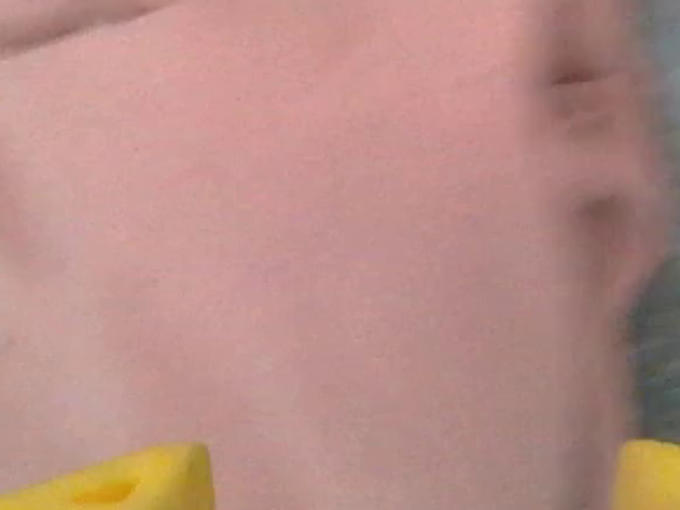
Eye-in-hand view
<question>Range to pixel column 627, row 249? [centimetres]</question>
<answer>It's roughly 18.8 centimetres from the lens.</answer>
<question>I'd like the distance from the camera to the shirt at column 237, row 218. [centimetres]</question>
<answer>22.5 centimetres.</answer>
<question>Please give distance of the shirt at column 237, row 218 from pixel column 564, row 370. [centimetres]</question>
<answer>Somewhere around 8.5 centimetres.</answer>
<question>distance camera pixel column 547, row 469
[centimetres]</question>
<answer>Roughly 19.6 centimetres from the viewpoint.</answer>
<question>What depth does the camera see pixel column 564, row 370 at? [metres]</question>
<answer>That's 0.195 metres.</answer>
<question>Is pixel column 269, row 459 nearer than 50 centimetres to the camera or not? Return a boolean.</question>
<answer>true</answer>
